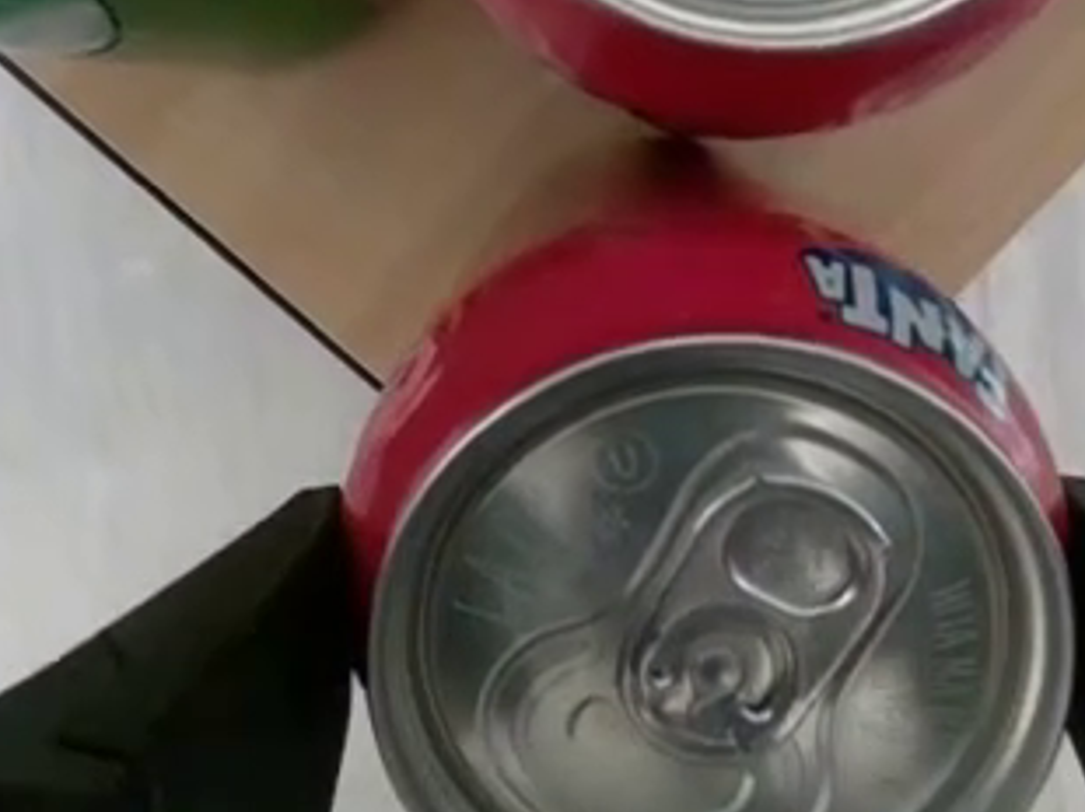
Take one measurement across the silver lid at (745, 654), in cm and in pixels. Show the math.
True span ≈ 5.5 cm
Edges: (372, 654), (1069, 654)
Span in pixels = 1069 - 372 = 697 px
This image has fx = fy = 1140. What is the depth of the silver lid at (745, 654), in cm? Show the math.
Distance = focal length · true span / span in pixels = 1140 · 5.5 / 697 = 9.0 cm
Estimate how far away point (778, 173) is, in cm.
20.7
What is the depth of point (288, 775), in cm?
8.1
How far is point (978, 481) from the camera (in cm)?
8.6
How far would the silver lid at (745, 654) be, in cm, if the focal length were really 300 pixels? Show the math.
Distance = focal length · true span / span in pixels = 300 · 5.5 / 697 = 2.4 cm
